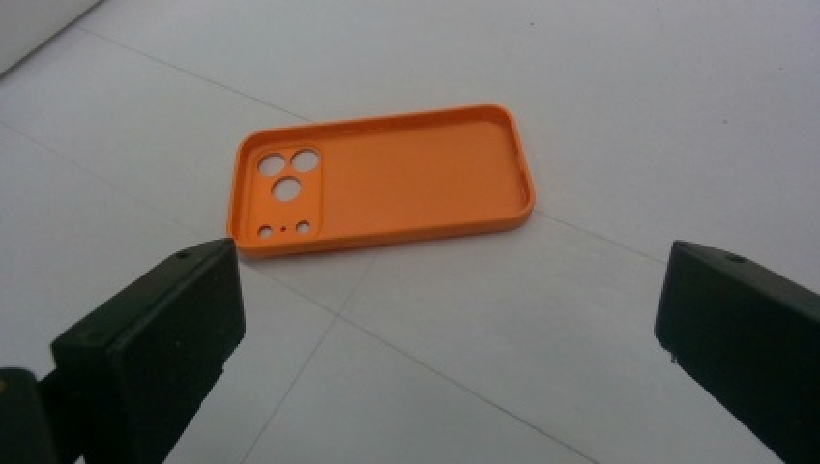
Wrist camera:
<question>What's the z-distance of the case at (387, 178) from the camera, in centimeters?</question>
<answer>22.9 centimeters</answer>
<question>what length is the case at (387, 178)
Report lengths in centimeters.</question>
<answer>15.9 centimeters</answer>
